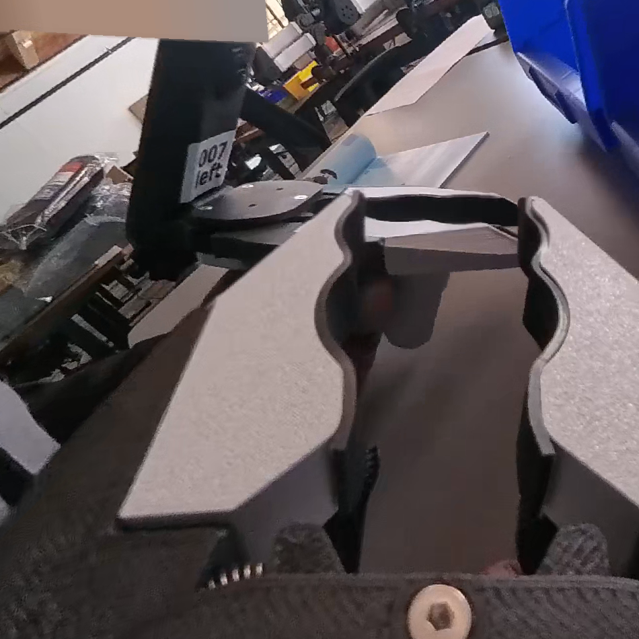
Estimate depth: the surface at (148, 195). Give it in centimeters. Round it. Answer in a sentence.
Seen from the camera, the surface at (148, 195) lies at a depth of 26cm.

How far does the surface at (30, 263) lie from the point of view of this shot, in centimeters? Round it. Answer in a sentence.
The distance between the lens and the surface at (30, 263) is 193cm.

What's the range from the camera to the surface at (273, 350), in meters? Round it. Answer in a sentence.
Along the camera's viewing axis, the surface at (273, 350) is 0.09m out.

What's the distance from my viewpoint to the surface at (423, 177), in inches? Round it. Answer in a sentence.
Seen from the camera, the surface at (423, 177) lies at a depth of 18in.

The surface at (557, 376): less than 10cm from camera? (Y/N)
Y

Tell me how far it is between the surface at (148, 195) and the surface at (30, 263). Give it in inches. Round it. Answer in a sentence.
Going straight from the surface at (148, 195) to the surface at (30, 263) covers 73in.

